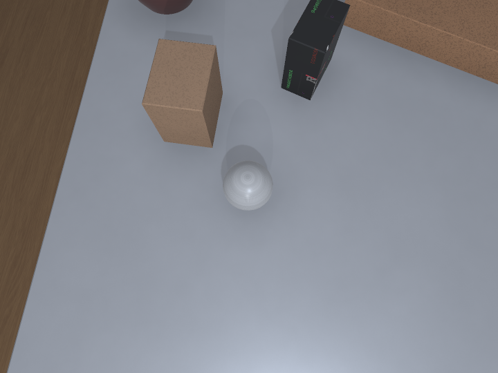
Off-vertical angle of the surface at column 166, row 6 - 21 deg
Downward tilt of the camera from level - 73 deg
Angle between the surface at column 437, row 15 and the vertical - 90 deg
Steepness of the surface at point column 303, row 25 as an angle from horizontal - 0 deg
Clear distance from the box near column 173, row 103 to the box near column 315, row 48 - 59 millimetres
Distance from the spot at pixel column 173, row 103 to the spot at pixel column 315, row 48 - 120 millimetres
